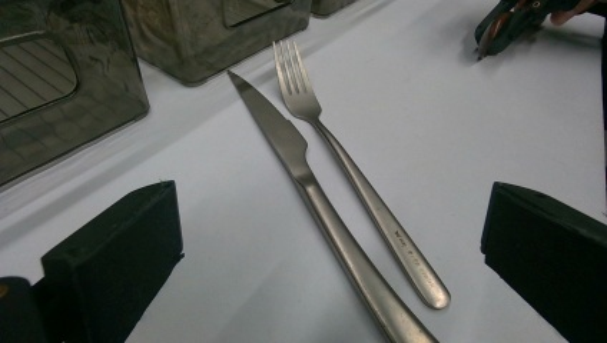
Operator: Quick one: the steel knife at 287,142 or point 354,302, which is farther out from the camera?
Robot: The steel knife at 287,142.
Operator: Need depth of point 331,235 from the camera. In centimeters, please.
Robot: 15.2 cm.
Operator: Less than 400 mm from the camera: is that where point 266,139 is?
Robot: Yes.
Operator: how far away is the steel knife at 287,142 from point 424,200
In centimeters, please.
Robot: 8.8 cm.
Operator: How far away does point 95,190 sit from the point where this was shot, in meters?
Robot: 0.158 m.
